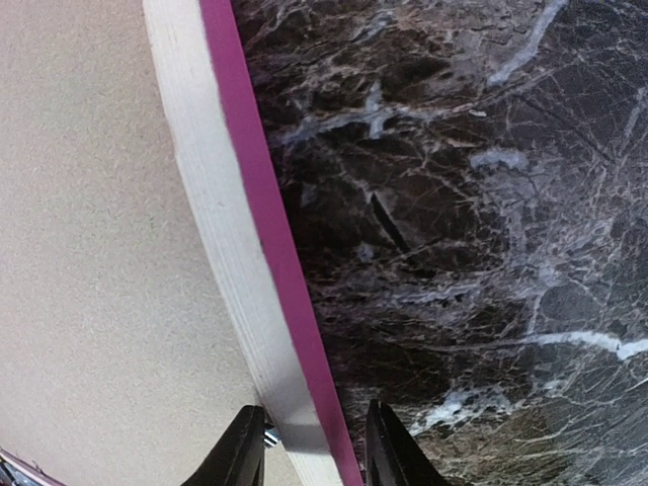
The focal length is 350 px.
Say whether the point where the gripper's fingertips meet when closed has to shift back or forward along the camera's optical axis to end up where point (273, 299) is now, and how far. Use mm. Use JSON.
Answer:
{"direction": "back", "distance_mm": 18}

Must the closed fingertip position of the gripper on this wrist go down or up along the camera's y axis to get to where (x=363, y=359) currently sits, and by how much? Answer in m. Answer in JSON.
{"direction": "up", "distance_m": 0.017}

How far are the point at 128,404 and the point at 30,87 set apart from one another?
126 mm

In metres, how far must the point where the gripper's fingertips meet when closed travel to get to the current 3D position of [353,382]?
0.017

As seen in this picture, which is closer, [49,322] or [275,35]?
[275,35]

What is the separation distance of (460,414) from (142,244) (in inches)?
4.44

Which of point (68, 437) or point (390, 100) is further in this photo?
point (68, 437)

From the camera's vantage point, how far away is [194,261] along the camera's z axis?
90mm

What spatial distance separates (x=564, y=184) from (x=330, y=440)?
0.095 meters

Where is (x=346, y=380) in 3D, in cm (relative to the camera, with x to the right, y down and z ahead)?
(1.0, 4.2, 10.2)

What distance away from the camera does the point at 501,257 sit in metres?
0.080

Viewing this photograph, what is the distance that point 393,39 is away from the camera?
0.070m

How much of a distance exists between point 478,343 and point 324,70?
84 millimetres

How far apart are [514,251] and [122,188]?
0.354 ft

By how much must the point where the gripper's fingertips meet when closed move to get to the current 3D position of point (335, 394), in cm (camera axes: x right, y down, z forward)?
(0.6, -0.5, 0.7)

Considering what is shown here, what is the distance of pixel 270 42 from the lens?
76mm

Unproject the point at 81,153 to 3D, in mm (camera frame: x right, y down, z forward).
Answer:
(-71, -27, 87)

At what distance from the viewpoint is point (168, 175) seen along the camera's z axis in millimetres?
83

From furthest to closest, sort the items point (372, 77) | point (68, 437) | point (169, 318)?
1. point (68, 437)
2. point (169, 318)
3. point (372, 77)

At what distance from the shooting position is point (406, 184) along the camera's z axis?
3.16 inches

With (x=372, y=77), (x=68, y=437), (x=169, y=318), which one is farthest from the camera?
(x=68, y=437)

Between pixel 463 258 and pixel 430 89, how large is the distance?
0.042 m

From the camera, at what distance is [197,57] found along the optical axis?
0.208ft

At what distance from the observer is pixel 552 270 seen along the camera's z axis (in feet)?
0.256

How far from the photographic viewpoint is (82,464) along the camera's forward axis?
0.157m

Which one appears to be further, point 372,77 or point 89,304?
point 89,304

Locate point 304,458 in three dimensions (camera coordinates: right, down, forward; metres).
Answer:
(-0.003, 0.066, 0.093)
